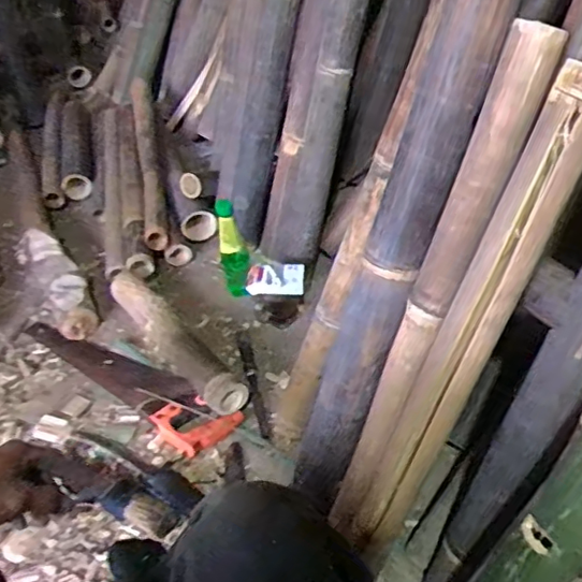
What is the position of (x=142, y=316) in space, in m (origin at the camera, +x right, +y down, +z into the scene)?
(-0.264, 0.045, 1.091)

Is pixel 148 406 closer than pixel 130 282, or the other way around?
pixel 148 406

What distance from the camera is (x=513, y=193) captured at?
1.837 ft

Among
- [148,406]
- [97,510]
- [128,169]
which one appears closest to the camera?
[97,510]

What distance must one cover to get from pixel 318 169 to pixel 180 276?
37.6 centimetres

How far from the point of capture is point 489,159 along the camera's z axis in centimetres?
57.7

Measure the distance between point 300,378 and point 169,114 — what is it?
1.027 meters

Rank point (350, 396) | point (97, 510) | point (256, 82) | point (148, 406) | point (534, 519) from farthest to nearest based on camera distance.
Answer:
point (256, 82), point (148, 406), point (97, 510), point (350, 396), point (534, 519)

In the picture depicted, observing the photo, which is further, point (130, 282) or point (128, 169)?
point (128, 169)

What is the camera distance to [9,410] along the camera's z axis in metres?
1.018

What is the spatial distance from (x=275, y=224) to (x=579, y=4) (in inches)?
29.01

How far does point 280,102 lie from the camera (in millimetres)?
1133

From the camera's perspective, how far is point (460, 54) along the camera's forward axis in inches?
22.02

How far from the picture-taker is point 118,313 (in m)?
1.155

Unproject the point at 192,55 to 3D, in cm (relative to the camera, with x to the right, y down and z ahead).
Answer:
(-26.2, -62.9, 164.0)

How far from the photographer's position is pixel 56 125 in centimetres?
164.9

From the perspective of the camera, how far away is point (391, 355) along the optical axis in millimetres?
700

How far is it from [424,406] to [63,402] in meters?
0.637

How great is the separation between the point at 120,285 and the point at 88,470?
36.8cm

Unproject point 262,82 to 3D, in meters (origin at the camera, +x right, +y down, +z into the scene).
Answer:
(-0.052, -0.379, 1.116)

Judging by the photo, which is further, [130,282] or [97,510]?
[130,282]

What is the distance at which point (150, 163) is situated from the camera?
1.373 meters

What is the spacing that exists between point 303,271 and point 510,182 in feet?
1.859
